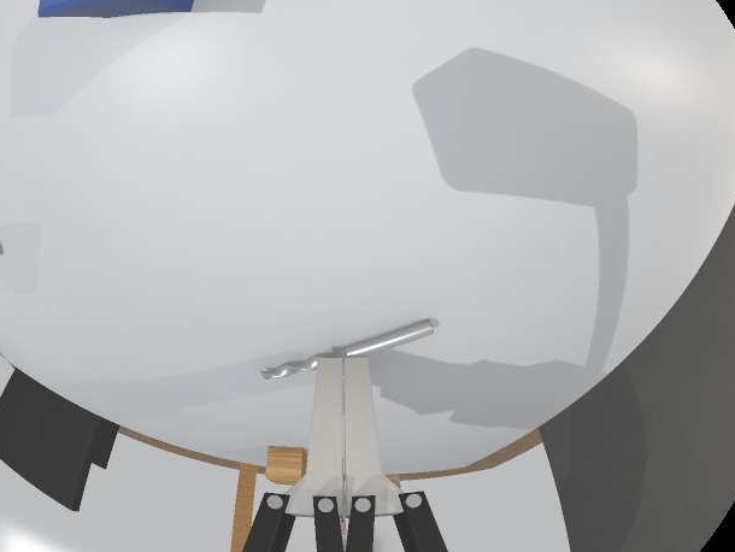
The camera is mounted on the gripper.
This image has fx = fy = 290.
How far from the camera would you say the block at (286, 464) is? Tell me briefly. It's 7.9 inches away.
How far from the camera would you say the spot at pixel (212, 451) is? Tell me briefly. It's 9.5 inches away.
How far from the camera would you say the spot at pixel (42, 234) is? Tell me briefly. It's 2.6 inches away.
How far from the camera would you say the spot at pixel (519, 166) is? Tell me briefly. It's 2.9 inches away.
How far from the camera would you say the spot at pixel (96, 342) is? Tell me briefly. It's 4.5 inches away.
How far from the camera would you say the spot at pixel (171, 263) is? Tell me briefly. It's 3.3 inches away.
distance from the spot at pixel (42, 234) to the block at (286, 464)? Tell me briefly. Just about 9.4 inches.
